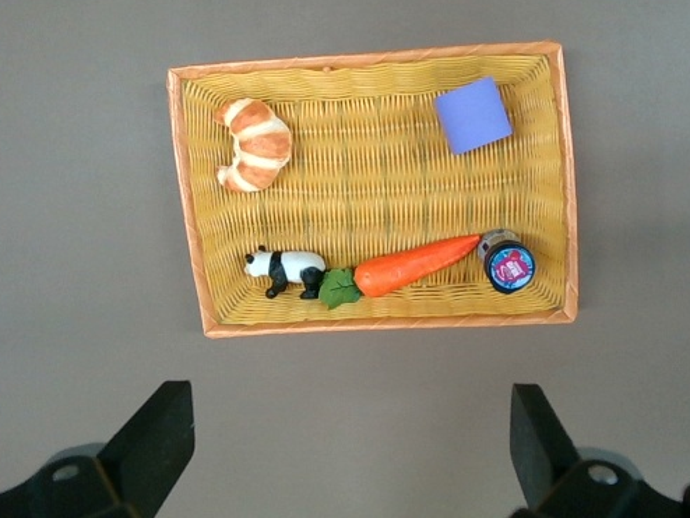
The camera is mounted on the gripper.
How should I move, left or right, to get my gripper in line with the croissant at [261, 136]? Left.
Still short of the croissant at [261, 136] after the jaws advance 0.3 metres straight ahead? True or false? True.
